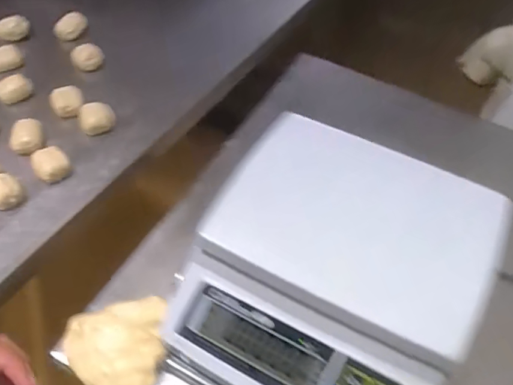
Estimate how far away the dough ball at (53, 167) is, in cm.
71.8
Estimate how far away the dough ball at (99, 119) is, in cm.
77.5
